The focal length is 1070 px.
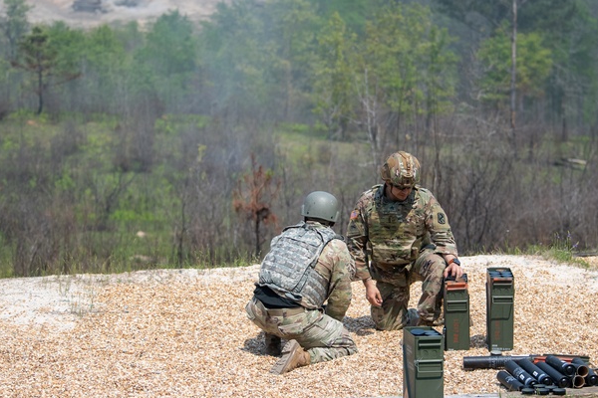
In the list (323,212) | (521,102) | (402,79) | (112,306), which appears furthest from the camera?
(521,102)

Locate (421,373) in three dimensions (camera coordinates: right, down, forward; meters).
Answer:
(0.78, 1.11, 6.76)

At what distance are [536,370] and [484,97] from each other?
122 feet

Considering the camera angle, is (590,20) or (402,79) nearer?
(402,79)

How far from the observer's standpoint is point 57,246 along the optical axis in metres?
16.1

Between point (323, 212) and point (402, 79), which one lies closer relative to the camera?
point (323, 212)

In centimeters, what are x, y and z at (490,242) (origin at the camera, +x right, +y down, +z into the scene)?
(305, 69, 1690)

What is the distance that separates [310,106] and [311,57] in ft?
10.7

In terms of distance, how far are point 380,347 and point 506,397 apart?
68.2 inches

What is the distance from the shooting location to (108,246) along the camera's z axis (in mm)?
17767

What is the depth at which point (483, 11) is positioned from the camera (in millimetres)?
48415

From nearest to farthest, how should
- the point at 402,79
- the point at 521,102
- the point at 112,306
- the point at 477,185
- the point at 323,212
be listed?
the point at 323,212
the point at 112,306
the point at 477,185
the point at 402,79
the point at 521,102

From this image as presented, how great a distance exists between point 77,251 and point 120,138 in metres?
17.0

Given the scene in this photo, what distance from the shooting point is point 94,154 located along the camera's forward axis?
3052 cm

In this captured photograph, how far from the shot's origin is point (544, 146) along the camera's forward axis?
111ft

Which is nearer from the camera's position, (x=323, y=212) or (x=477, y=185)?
(x=323, y=212)

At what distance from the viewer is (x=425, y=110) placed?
3457 cm

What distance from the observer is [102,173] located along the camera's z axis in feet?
92.4

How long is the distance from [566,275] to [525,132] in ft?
71.9

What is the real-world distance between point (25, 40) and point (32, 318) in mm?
31155

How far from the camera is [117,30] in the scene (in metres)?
53.8

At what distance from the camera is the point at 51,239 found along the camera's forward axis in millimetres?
16158

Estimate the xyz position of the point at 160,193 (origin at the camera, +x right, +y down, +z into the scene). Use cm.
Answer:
(-330, -13, 2570)
